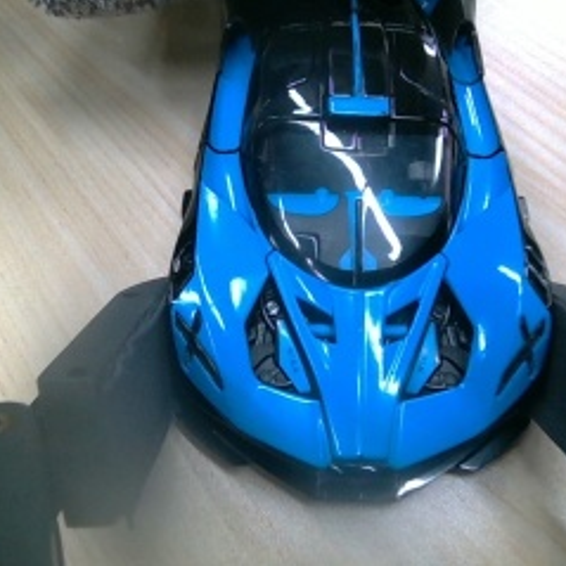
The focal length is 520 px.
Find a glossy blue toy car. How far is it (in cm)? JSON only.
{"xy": [358, 283], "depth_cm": 7.7}
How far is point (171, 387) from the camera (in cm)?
8.4
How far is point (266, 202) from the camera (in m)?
0.082
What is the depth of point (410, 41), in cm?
9.0
